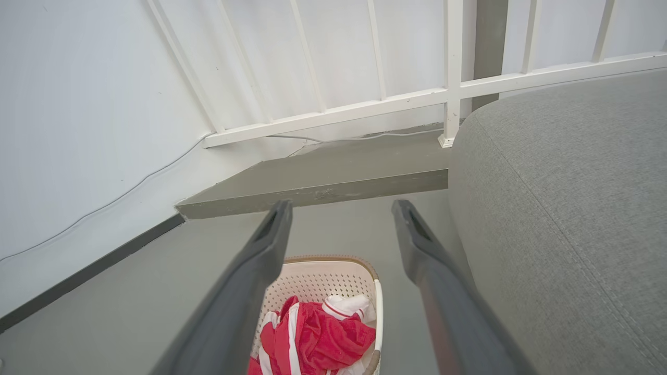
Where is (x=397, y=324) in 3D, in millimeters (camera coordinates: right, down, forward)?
(122, 269, 491)

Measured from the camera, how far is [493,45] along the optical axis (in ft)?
2.742

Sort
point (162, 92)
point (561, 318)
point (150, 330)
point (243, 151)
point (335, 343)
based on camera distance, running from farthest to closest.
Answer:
point (243, 151), point (162, 92), point (150, 330), point (335, 343), point (561, 318)

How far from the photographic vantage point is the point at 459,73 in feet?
2.360

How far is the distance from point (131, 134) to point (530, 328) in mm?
1048

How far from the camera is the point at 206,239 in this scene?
86.4 centimetres

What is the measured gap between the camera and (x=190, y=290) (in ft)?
2.288

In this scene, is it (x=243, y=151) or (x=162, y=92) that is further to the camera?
(x=243, y=151)

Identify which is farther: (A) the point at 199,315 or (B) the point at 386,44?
(B) the point at 386,44

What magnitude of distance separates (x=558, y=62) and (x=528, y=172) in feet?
2.278

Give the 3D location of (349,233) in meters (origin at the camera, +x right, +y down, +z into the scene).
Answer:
(0.045, 0.137, 0.722)

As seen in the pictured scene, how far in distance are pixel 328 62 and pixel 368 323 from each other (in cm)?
86.0

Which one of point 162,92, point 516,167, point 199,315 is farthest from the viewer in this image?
point 162,92

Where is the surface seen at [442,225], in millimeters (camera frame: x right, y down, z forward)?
(282, 105, 663)

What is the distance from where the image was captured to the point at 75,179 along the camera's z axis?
752 millimetres

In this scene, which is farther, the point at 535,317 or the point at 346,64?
the point at 346,64

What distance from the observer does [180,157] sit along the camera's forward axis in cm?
90.5

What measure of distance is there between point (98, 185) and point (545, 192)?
111.1 cm

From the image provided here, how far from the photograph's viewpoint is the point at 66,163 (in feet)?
2.384

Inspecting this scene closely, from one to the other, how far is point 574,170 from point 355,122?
839 millimetres

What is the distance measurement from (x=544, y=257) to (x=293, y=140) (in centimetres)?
99.4

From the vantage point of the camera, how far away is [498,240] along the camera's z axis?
1.006 ft

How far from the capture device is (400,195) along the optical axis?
799mm
